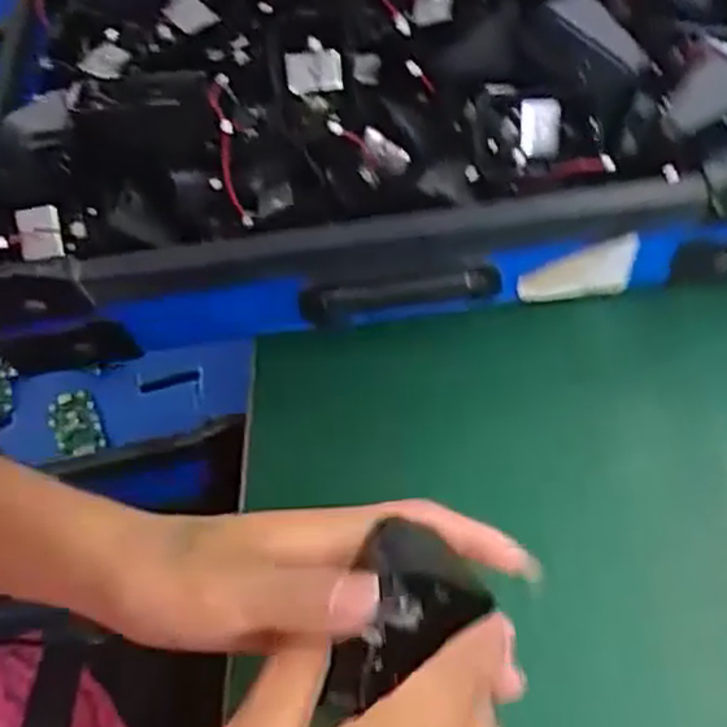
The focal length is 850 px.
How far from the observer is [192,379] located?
648 millimetres

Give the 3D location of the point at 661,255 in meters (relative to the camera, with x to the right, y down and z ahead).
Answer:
(0.158, -0.058, 0.437)

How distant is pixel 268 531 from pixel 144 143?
0.784 ft

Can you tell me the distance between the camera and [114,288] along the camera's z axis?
43.4 centimetres

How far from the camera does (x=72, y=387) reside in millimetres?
667

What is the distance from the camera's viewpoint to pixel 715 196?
1.271ft

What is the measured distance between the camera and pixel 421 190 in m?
0.425

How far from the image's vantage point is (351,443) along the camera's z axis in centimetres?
46.7

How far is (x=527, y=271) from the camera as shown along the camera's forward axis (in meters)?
0.443

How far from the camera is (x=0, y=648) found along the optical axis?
55.2 centimetres

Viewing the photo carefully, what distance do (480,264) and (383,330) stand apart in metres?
0.068

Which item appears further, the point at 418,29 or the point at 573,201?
the point at 418,29

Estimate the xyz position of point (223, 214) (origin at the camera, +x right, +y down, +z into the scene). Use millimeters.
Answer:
(-73, -80, 459)

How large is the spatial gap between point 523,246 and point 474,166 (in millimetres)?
50

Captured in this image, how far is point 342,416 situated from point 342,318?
0.172 ft

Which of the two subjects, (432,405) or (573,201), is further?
(432,405)

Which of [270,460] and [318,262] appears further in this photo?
[270,460]

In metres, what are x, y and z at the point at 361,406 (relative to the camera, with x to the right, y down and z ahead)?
(0.000, 0.022, 0.463)

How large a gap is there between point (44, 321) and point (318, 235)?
0.487ft

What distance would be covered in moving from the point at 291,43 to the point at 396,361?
0.180 m

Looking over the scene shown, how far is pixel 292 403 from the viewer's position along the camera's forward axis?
1.537 feet
